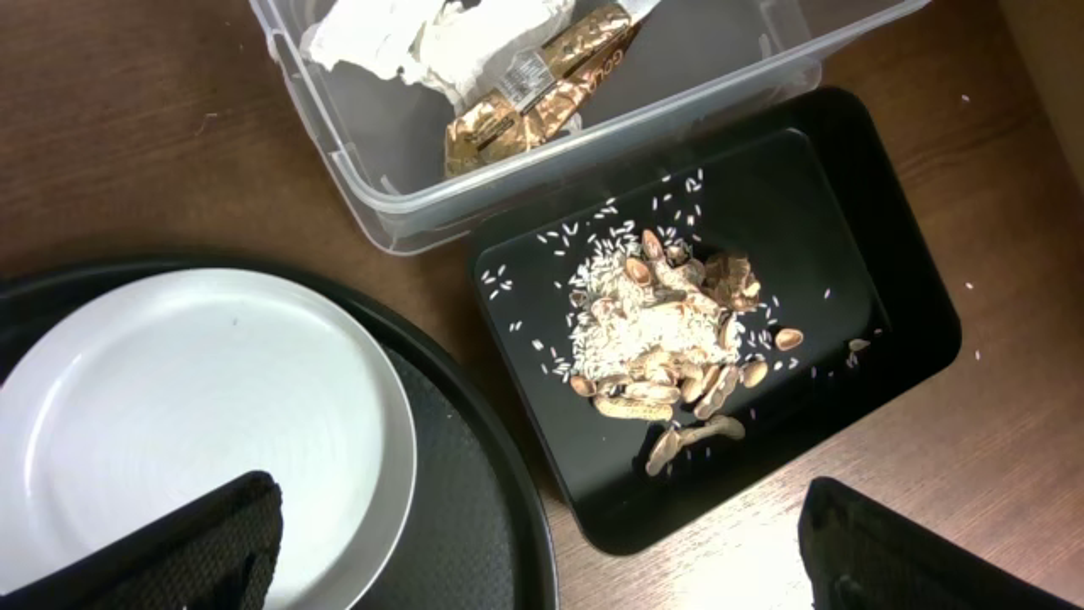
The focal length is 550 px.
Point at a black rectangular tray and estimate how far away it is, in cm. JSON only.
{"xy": [796, 202], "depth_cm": 36.3}
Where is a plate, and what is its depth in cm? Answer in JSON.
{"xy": [209, 378], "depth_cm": 27.4}
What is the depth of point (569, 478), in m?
0.311
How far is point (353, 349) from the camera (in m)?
0.284
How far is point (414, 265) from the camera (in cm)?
30.8
